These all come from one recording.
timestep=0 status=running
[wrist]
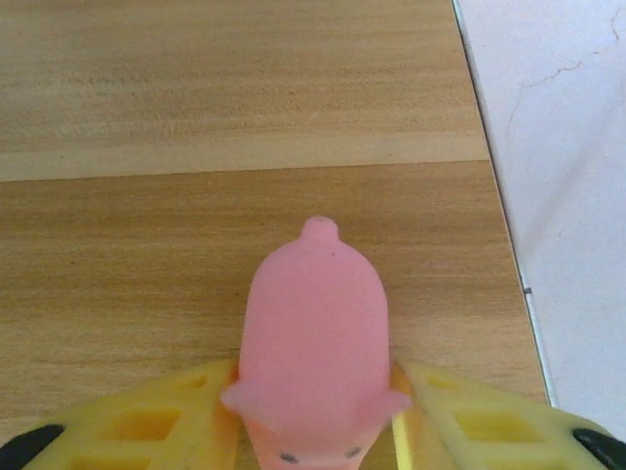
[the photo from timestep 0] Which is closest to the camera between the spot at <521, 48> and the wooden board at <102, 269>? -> The wooden board at <102, 269>
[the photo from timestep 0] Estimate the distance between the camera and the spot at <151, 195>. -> 119 mm
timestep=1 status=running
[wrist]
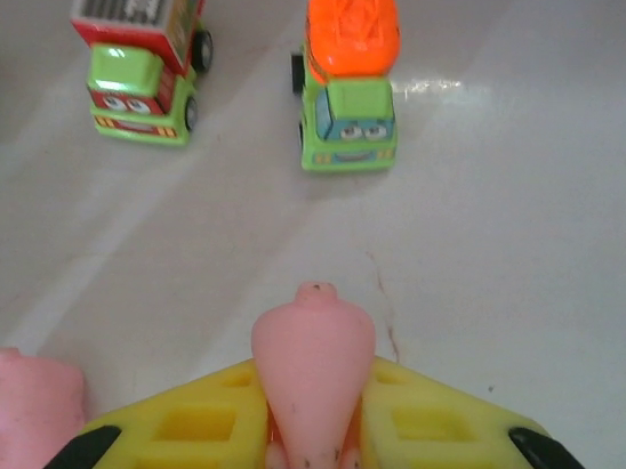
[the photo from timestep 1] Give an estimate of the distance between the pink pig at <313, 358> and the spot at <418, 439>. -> 21 mm
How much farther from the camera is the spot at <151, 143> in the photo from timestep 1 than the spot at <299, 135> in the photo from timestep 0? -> 22 mm
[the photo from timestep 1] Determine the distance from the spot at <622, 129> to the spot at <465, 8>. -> 68 mm
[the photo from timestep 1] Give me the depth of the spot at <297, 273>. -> 141 mm
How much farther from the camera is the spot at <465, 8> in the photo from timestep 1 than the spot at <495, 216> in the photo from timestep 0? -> 42 mm
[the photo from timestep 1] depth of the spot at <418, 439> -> 74 mm
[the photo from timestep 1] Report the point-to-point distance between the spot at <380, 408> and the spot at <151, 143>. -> 116 mm
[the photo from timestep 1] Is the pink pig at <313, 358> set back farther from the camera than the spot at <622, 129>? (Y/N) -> N
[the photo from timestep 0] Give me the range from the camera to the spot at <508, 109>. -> 325 mm
